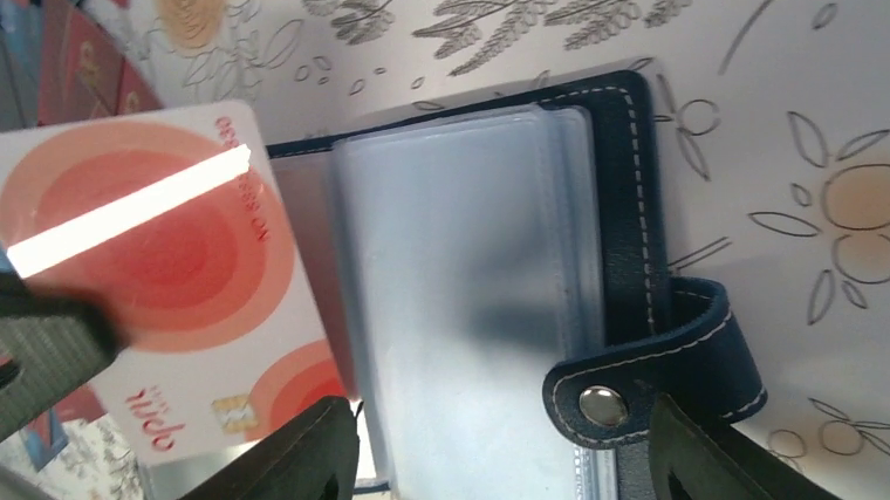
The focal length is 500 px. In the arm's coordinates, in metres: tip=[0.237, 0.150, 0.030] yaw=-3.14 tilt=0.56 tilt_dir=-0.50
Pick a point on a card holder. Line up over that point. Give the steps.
Card holder: pixel (601, 344)
Where the gripper would land: (532, 401)
Gap right in the picture ≈ 0.011 m
Gap up in the picture ≈ 0.012 m
Picture right, in the arm's axes = (cos(yaw), sin(yaw)) = (cos(-3.14), sin(-3.14)) = (-1.000, -0.002)
Picture up, in the arm's axes = (-sin(yaw), cos(yaw)) = (0.002, -1.000)
Move = gap right * picture right + gap up * picture up = 0.011 * (-1.000, -0.002) + 0.012 * (0.002, -1.000) = (-0.011, -0.012) m
Goal = tip + move = (0.237, 0.150) + (-0.011, -0.012) = (0.226, 0.138) m
Length of the move = sqrt((-0.011)^2 + (-0.012)^2) = 0.016 m
Lined up to begin with (within 0.02 m)? 0.016 < 0.02, so yes
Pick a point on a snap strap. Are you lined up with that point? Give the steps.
Snap strap: pixel (691, 363)
Where the gripper would land: (532, 401)
Gap right in the picture ≈ 0.030 m
Gap up in the picture ≈ 0.014 m
Picture right, in the arm's axes = (cos(yaw), sin(yaw)) = (cos(-3.14), sin(-3.14)) = (-1.000, -0.002)
Picture up, in the arm's axes = (-sin(yaw), cos(yaw)) = (0.002, -1.000)
Move = gap right * picture right + gap up * picture up = 0.030 * (-1.000, -0.002) + 0.014 * (0.002, -1.000) = (-0.030, -0.014) m
Goal = tip + move = (0.237, 0.150) + (-0.030, -0.014) = (0.207, 0.136) m
Length of the move = sqrt((-0.030)^2 + (-0.014)^2) = 0.033 m
Lined up (within 0.02 m)? 0.033 >= 0.02, so no
